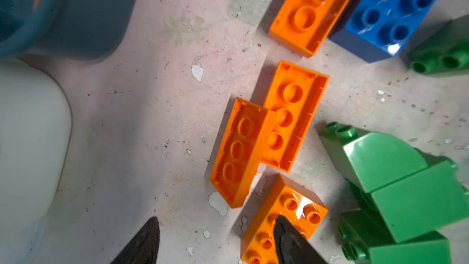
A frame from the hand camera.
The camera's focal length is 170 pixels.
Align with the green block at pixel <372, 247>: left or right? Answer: right
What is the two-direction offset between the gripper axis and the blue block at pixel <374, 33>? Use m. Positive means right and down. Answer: +0.090, -0.087
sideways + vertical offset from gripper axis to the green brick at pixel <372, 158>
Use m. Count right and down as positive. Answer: +0.087, -0.030
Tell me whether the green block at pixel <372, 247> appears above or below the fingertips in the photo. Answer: below
